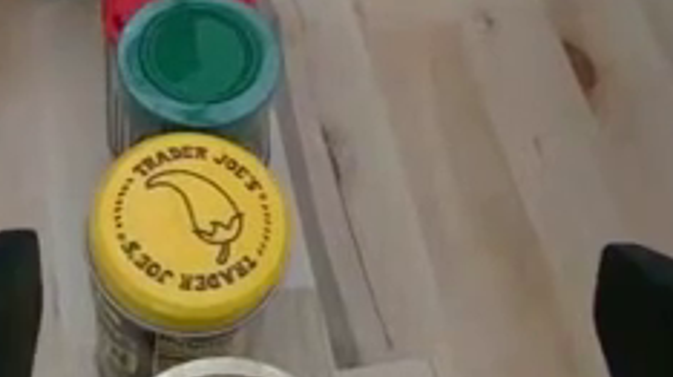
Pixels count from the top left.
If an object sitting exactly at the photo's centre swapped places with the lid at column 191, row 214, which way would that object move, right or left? left
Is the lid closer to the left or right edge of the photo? left
